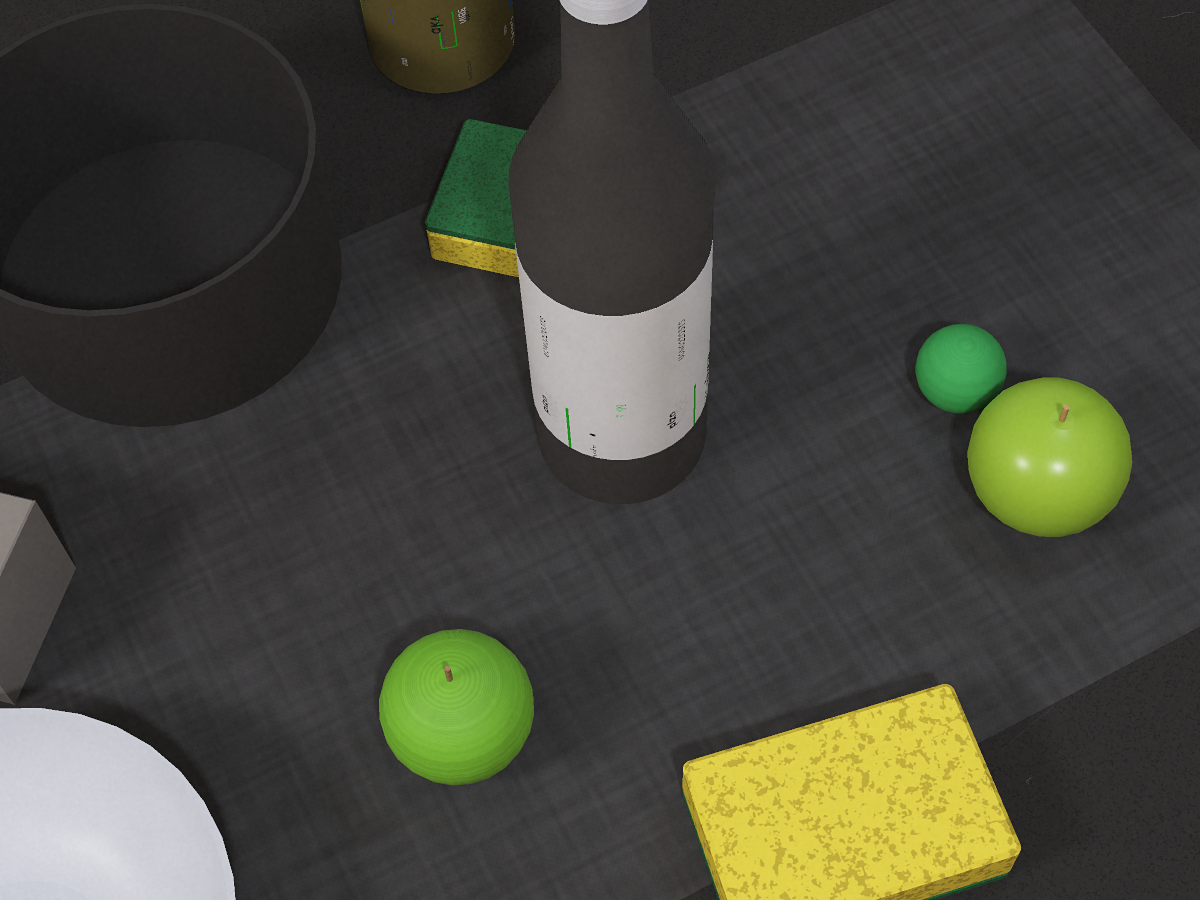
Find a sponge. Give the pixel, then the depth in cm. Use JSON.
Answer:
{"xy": [854, 808], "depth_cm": 75.3}

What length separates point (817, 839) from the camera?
747mm

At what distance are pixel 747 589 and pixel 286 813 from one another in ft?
0.705

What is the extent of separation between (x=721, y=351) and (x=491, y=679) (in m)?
0.215

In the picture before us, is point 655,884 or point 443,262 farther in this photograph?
point 443,262

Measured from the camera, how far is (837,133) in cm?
95.5

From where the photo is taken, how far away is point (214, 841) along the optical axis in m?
0.735

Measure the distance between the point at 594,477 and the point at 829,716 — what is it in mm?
143

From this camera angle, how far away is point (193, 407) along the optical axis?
2.871 ft

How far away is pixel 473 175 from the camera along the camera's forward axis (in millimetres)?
913

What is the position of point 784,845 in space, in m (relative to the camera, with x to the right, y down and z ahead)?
(0.071, 0.152, 0.746)

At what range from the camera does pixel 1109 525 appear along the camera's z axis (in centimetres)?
84.5

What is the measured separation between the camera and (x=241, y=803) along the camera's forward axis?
31.28 inches

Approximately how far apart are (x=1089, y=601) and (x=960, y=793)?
0.398 ft

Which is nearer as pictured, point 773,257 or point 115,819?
point 115,819

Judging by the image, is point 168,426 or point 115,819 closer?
point 115,819

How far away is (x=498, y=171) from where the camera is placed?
35.97 inches

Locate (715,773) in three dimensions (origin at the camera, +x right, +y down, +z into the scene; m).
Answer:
(0.045, 0.127, 0.762)
